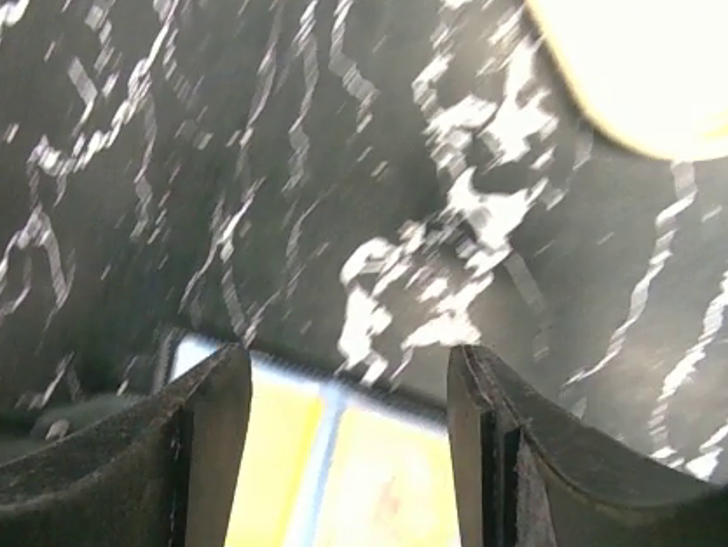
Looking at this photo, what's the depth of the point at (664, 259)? 24.2 cm or so.
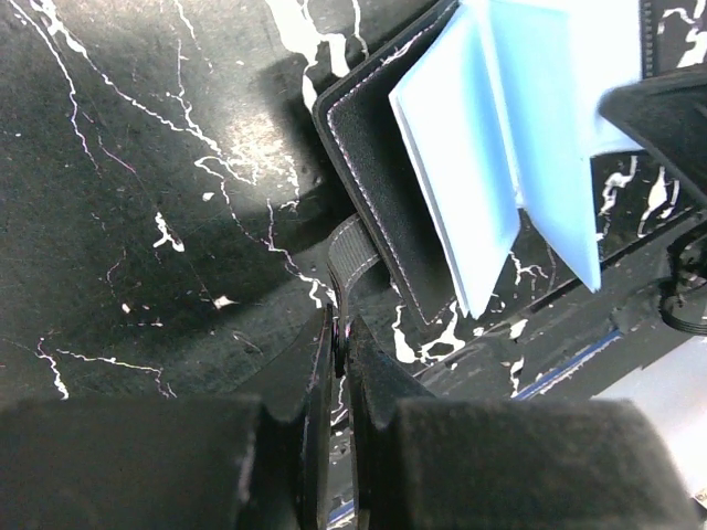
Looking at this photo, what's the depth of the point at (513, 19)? 14.6 cm or so.
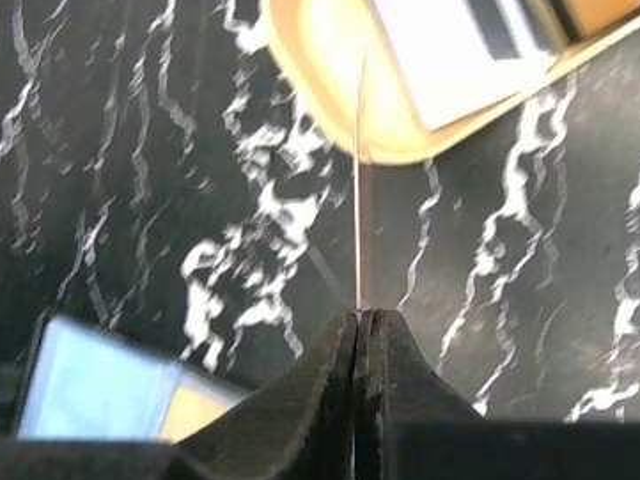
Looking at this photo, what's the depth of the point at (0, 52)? 35.5 cm or so.
